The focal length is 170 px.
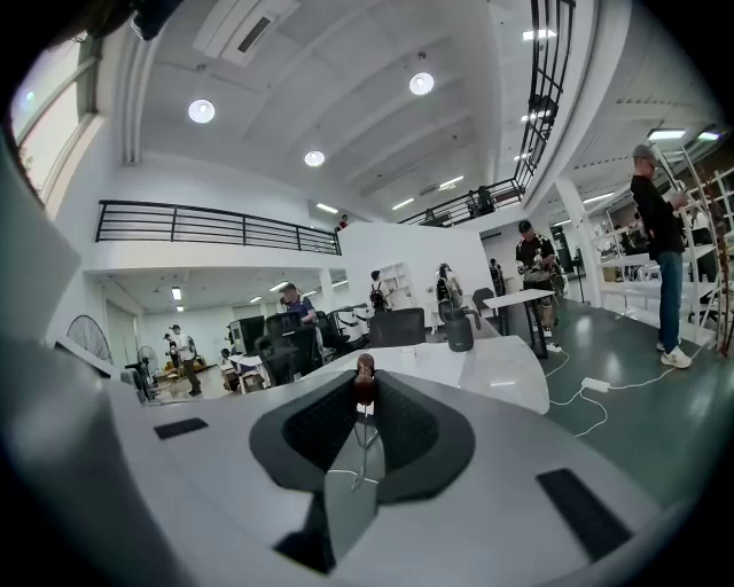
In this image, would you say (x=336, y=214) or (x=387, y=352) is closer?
(x=387, y=352)

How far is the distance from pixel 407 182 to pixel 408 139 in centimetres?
195.4

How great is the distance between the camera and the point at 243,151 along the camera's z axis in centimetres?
330.5

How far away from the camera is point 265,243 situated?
375.4 centimetres

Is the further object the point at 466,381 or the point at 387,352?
the point at 387,352

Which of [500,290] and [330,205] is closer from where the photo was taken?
[500,290]

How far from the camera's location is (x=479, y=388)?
44.6 cm

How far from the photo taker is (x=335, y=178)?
5588mm

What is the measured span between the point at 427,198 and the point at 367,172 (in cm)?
261.9

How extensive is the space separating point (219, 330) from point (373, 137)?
8177 mm

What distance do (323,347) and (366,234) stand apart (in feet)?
10.60

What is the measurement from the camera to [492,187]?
403.3cm

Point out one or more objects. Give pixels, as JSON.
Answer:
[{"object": "spoon", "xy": [365, 378]}]

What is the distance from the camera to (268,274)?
414.1 cm

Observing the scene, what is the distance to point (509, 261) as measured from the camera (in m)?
4.12

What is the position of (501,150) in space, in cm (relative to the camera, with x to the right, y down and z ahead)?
(383.4, -401.3, 341.4)

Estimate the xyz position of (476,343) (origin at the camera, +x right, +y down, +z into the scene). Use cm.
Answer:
(58.9, 28.9, 83.3)

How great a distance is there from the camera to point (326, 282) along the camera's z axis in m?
4.80
